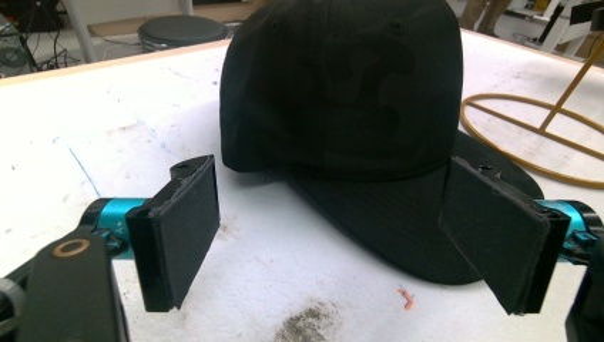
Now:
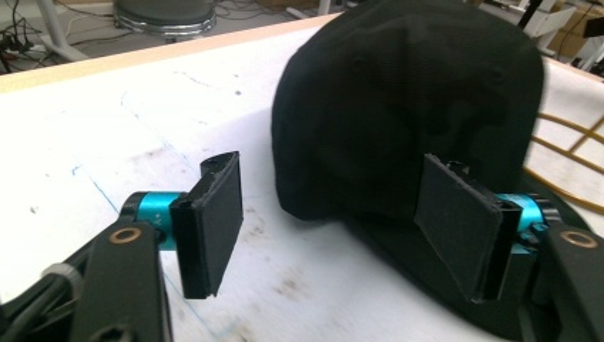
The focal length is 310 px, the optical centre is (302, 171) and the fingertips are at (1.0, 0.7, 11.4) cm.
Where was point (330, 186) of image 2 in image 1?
[259, 139]
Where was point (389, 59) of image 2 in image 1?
[298, 17]
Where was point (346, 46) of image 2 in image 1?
[270, 14]
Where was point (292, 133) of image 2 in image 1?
[228, 94]
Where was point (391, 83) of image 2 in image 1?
[299, 37]
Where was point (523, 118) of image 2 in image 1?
[435, 68]
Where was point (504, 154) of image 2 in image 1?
[421, 105]
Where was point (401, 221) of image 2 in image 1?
[326, 171]
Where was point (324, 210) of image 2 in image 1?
[258, 163]
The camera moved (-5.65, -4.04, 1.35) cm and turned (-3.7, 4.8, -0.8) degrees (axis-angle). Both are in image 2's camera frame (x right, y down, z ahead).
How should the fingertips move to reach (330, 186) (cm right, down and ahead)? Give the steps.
Match in image 1: (259, 139)
Lens distortion: small
With the camera's turn undone = (259, 139) rotated by (3.7, -4.8, 0.8) degrees = (232, 117)
Shift in x = 232 - 330 = -98 px
Pixels from centre = 232 - 302 = -70 px
Depth = (focal length * move right - pixels from centre * move ahead) / shift = (310 * (-5.65) - (-70) * 1.35) / (-98) = (-1751.5 - (-94.5)) / (-98) = -1657 / (-98) = 16.9 cm
Right of the camera = (x - centre x) * depth / focal length = (330 - 302) * 16.9 / 310 = 1.5 cm
Down from the camera = (y - centre y) * depth / focal length = (186 - 171) * 16.9 / 310 = 0.8 cm
Offset = (right, down, depth) - fingertips = (1.5, 0.8, 16.9) - (1.0, 0.7, 11.4) = (0.5, 0.1, 5.5) cm
Between the fingers? no
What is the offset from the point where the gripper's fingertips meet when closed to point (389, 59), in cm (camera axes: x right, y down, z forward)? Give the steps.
Match in image 1: (298, 17)
Lens distortion: small
With the camera's turn undone = (298, 17) rotated by (3.7, -4.8, 0.8) degrees = (274, -10)
Shift in x = 274 - 389 = -115 px
Pixels from centre = 274 - 302 = -28 px
Depth = (focal length * move right - pixels from centre * move ahead) / shift = (310 * (-5.65) - (-28) * 1.35) / (-115) = (-1751.5 - (-37.8)) / (-115) = -1713.7 / (-115) = 14.9 cm
Right of the camera = (x - centre x) * depth / focal length = (389 - 302) * 14.9 / 310 = 4.2 cm
Down from the camera = (y - centre y) * depth / focal length = (59 - 171) * 14.9 / 310 = -5.4 cm
Offset = (right, down, depth) - fingertips = (4.2, -5.4, 14.9) - (1.0, 0.7, 11.4) = (3.2, -6.1, 3.5) cm
Between the fingers? no
